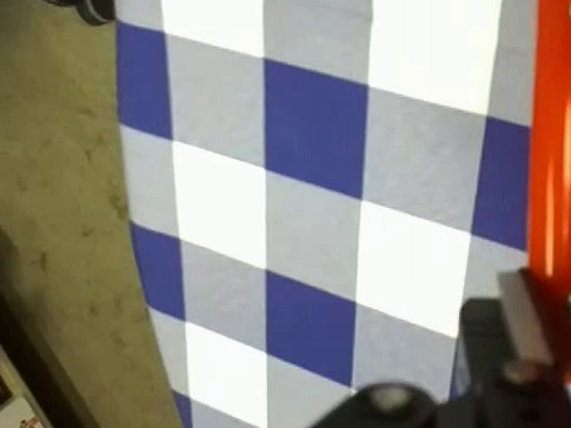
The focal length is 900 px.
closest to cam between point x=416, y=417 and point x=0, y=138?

point x=416, y=417

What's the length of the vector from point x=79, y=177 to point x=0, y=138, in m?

0.18

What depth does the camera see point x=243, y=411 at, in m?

0.41

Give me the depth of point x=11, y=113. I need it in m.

1.62

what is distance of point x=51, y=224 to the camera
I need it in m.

1.71

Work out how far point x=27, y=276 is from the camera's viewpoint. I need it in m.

1.82

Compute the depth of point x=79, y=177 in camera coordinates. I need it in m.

1.60

